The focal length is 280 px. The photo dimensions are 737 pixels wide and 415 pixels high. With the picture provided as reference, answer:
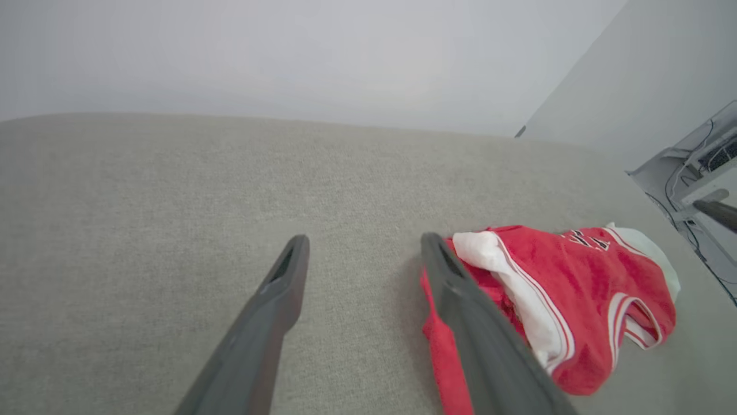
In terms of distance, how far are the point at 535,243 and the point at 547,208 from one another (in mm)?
154

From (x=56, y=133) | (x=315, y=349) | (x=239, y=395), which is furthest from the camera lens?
(x=56, y=133)

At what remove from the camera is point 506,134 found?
0.74 metres

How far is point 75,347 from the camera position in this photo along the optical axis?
0.19m

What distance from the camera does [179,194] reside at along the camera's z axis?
0.28 metres

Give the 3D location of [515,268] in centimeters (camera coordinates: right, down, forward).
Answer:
(12.8, 5.8, 24.1)

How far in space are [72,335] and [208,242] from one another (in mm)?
109

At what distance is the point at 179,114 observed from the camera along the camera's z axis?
0.35m

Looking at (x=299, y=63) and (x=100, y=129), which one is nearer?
(x=100, y=129)

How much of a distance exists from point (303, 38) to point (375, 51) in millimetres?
123

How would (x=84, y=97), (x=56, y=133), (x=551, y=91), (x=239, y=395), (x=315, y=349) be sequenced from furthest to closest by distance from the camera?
(x=551, y=91)
(x=84, y=97)
(x=56, y=133)
(x=315, y=349)
(x=239, y=395)

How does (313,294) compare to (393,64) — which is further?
(393,64)

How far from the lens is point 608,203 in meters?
0.47

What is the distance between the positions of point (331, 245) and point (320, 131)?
0.586 ft

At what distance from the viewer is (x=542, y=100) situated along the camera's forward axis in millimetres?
675

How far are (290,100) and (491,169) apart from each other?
1.186 feet

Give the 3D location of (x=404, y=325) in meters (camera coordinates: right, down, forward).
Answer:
(0.034, 0.112, 0.252)

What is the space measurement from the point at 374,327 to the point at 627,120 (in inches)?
46.91

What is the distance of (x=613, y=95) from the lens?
823 mm

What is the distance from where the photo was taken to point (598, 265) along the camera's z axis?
0.993ft

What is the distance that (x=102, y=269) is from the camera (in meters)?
0.22

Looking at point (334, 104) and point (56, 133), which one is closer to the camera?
point (56, 133)

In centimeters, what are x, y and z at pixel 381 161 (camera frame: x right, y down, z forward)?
(2.0, -5.1, 37.7)
